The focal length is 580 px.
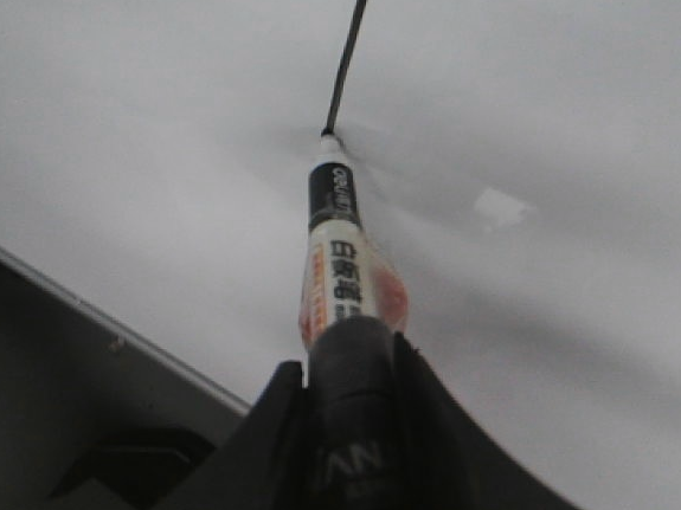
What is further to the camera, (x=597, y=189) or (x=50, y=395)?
(x=50, y=395)

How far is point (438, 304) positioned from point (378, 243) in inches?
1.34

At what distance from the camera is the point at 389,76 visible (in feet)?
0.581

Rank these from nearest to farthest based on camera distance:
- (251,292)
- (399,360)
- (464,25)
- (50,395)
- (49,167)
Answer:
(399,360), (464,25), (251,292), (49,167), (50,395)

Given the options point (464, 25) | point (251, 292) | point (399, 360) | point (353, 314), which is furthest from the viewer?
point (251, 292)

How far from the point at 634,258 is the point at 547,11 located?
0.076 meters

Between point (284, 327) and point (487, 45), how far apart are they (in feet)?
0.614

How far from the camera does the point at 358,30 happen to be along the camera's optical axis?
0.577 feet

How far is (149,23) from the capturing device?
0.717 ft

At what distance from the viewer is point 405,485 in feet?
0.237

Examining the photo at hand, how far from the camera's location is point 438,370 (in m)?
0.255

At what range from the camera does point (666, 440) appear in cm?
20.9

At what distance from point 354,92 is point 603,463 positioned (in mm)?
175

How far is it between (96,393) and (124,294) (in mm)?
849

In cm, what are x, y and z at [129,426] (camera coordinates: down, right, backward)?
(31.9, -39.2, -110.2)

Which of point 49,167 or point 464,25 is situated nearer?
point 464,25

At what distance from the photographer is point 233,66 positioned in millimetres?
210

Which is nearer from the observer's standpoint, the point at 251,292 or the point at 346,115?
the point at 346,115

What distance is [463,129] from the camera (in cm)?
17.5

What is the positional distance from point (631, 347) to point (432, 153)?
91 mm

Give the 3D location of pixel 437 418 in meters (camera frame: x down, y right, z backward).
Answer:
(0.024, 0.014, -0.085)

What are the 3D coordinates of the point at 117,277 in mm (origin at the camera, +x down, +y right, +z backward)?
(14, -139, -367)

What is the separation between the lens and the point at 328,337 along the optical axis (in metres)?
0.123
